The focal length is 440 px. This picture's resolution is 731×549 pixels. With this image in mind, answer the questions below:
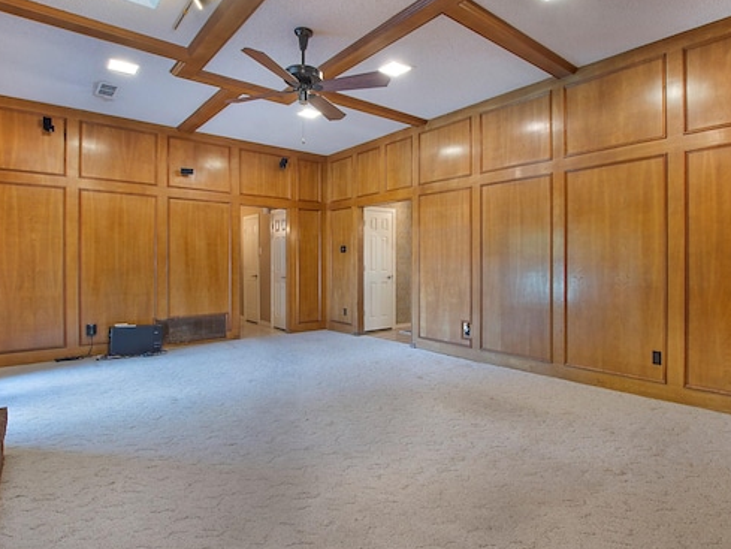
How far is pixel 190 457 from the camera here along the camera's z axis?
9.05 ft

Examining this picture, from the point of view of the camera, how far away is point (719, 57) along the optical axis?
3.19m

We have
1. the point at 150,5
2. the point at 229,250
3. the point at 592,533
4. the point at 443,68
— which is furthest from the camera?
the point at 229,250

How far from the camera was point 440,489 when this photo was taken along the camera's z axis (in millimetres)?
2270

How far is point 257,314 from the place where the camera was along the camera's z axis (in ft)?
28.9

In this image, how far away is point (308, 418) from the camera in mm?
3360

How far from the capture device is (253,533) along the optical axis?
1988 millimetres

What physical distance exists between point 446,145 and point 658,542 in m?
4.69

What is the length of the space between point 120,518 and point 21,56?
4.17 metres

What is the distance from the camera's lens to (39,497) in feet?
7.73

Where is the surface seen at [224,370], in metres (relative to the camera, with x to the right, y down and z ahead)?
(-1.50, 1.03, 4.93)

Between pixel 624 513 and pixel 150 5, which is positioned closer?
pixel 624 513

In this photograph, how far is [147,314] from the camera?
6.21 m

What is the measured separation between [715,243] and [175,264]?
6.27m

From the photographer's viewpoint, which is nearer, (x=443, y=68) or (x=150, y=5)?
(x=150, y=5)

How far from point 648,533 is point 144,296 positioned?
6.08 meters

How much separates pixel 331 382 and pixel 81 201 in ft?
13.2

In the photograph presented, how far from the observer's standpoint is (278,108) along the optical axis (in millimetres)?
5374

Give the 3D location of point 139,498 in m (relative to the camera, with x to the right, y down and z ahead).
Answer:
(-1.11, 1.11, 2.31)

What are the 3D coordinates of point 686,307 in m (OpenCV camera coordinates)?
(2.64, 0.27, 3.41)

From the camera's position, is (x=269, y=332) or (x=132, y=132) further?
(x=269, y=332)

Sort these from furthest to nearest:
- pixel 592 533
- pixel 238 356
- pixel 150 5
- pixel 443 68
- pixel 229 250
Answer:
pixel 229 250, pixel 238 356, pixel 443 68, pixel 150 5, pixel 592 533

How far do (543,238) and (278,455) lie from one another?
10.7 ft
